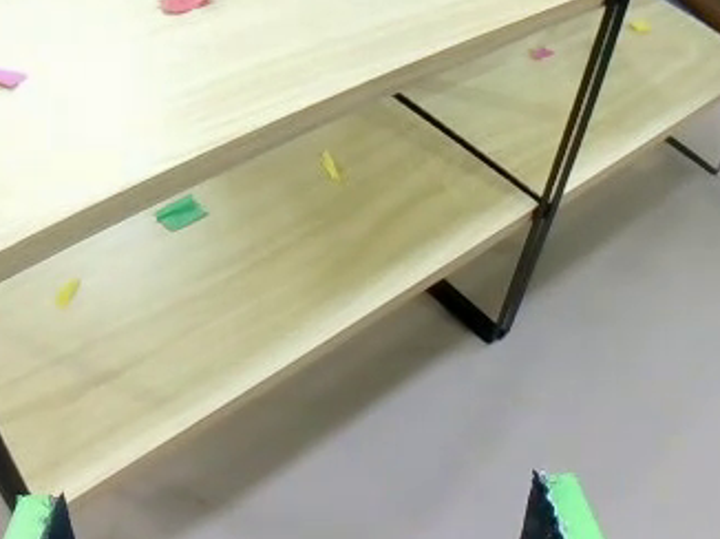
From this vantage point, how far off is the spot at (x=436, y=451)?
Roughly 0.607 metres
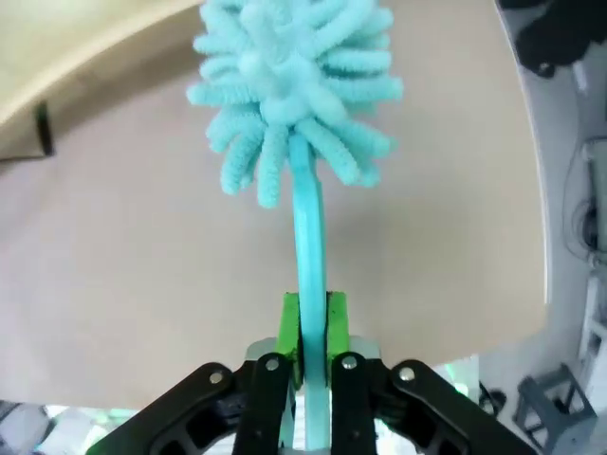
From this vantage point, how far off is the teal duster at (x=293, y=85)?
Roughly 0.102 metres
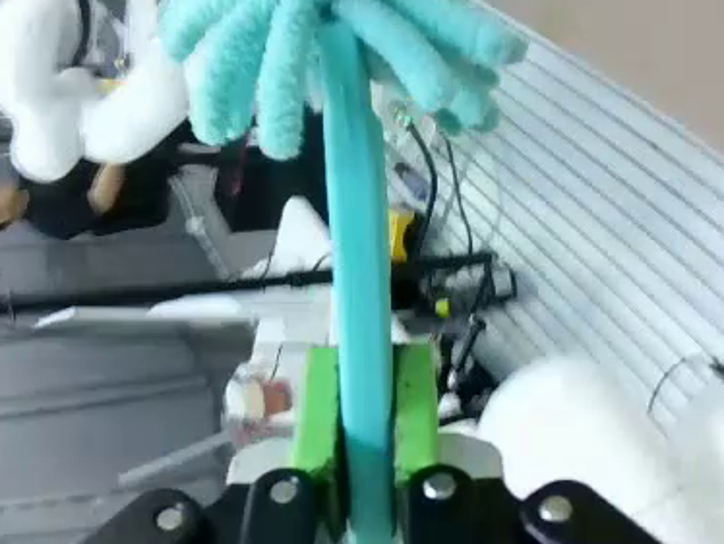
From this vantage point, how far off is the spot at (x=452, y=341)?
Roughly 1.046 metres
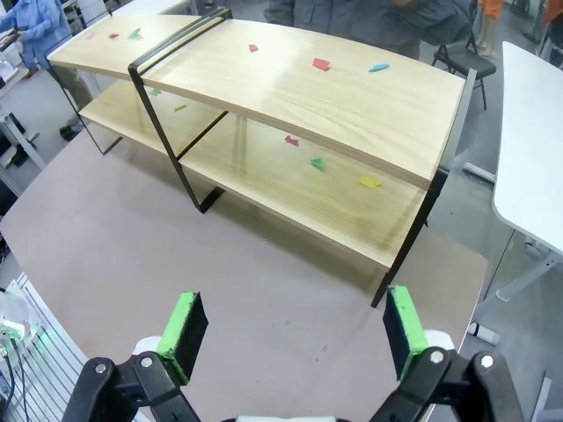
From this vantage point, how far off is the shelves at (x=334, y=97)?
Roughly 0.317 metres
